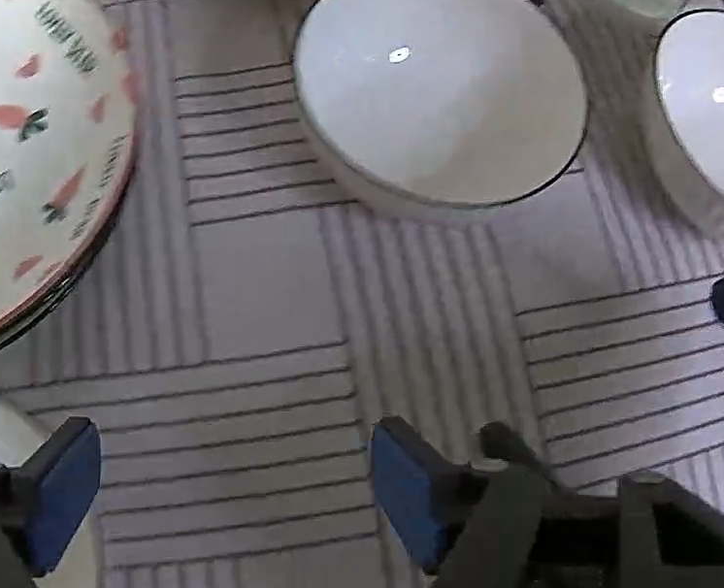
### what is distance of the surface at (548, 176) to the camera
That's 262 mm.

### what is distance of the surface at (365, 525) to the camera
That's 265 mm.

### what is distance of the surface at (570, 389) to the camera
That's 291 mm.

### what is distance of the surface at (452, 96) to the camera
That's 302 mm.

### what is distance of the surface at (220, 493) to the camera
That's 263 mm.

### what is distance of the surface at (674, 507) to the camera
That's 86 mm.

